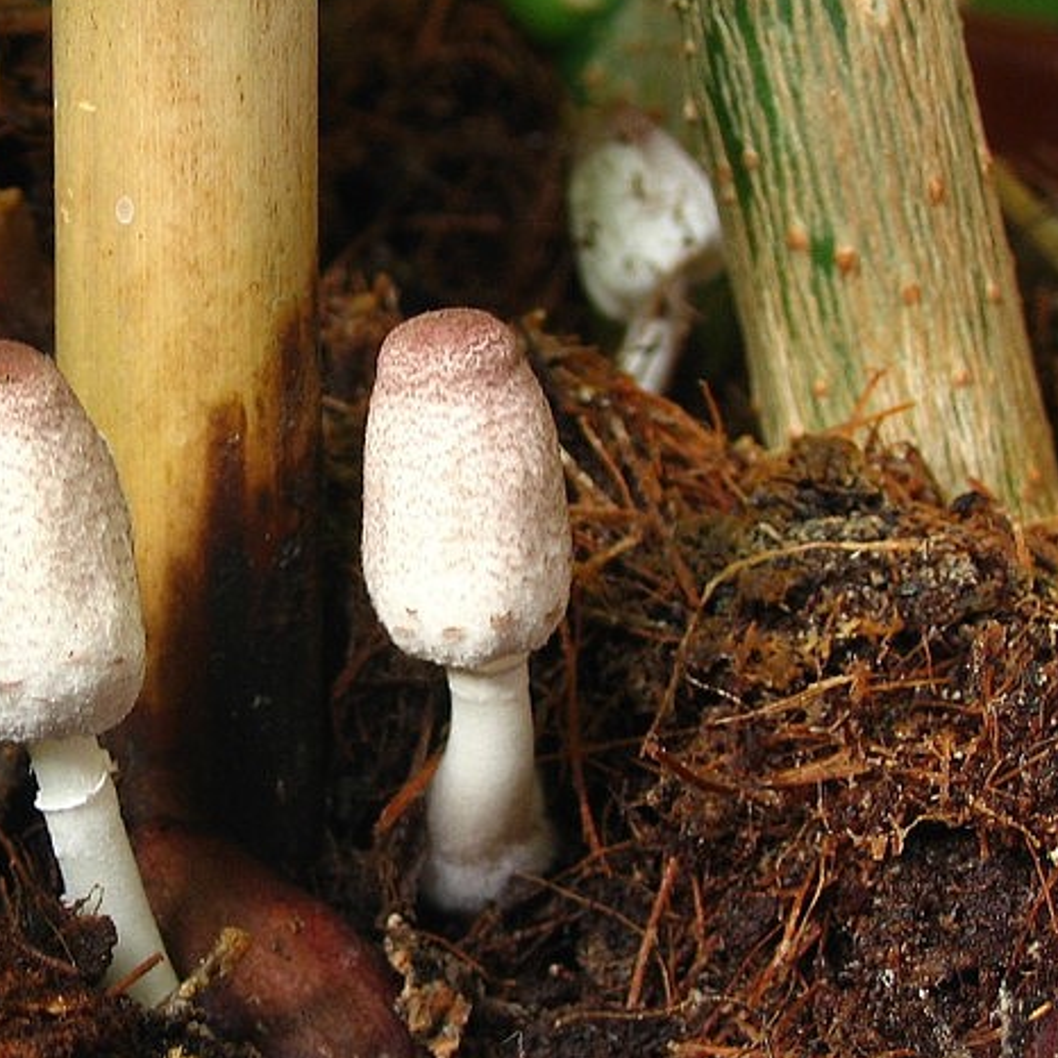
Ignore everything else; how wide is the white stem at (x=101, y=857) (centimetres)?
0.6 cm
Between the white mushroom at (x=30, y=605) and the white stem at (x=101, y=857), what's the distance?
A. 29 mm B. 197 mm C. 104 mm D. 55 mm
A
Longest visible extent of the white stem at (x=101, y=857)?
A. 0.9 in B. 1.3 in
A
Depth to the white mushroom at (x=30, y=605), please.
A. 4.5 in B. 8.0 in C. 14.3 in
B
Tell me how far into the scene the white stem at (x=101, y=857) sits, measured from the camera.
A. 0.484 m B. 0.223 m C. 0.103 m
B
